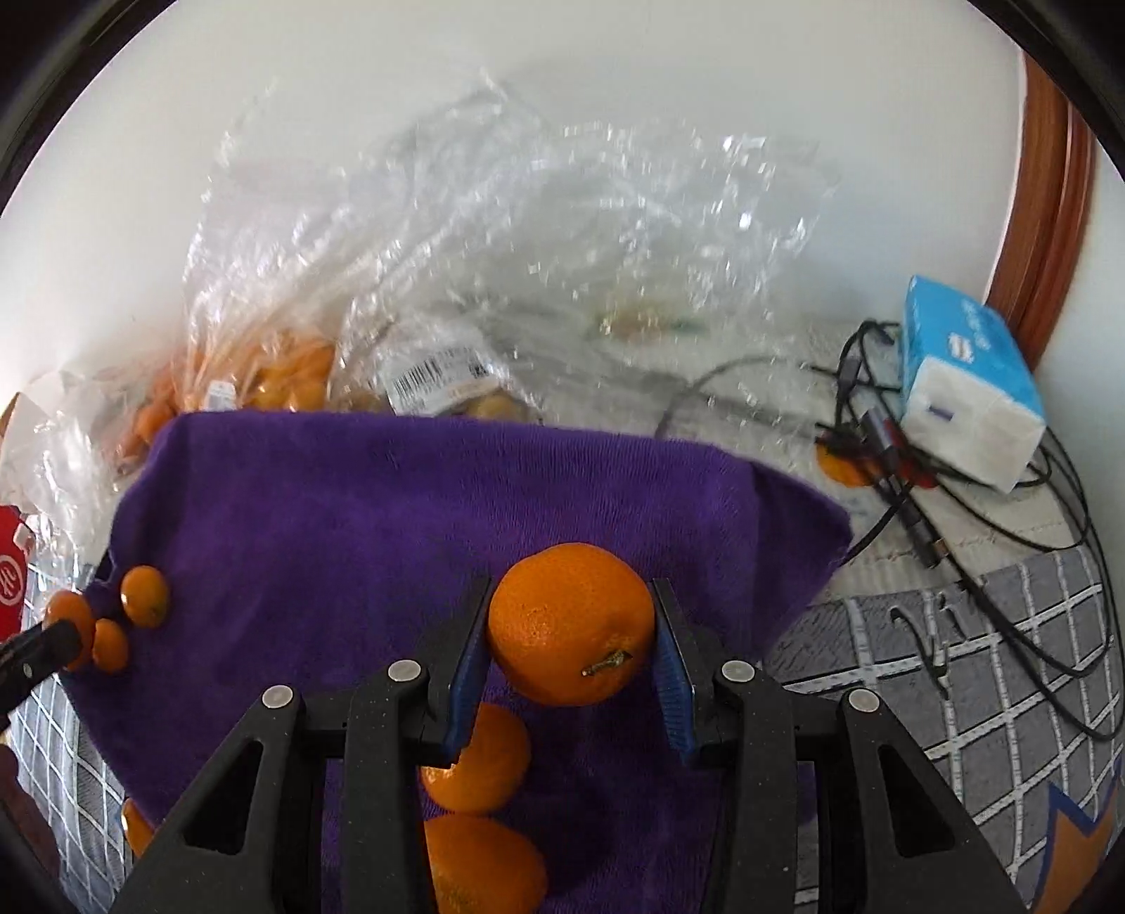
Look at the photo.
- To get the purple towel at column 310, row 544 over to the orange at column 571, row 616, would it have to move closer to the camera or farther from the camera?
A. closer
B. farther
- A
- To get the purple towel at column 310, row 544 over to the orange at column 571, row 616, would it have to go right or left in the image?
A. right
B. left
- A
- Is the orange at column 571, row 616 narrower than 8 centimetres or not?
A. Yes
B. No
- A
